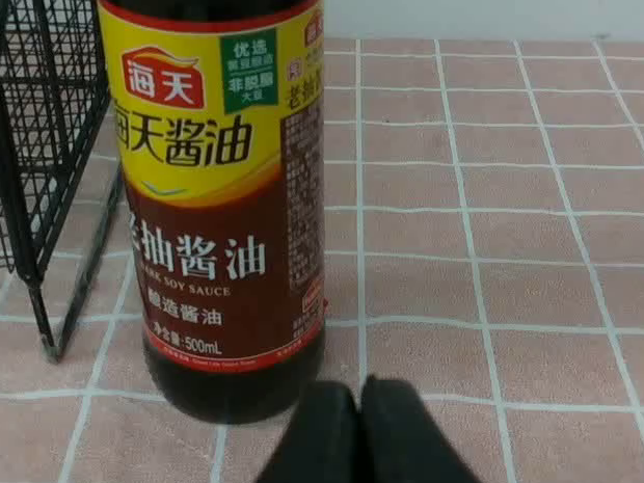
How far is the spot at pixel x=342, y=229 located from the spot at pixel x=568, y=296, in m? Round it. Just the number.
0.10

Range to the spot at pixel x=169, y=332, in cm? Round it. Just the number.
30

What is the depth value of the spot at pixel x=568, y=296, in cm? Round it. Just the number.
38

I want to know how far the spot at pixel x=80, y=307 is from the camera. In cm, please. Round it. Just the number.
38

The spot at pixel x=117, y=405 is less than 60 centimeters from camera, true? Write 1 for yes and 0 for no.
1

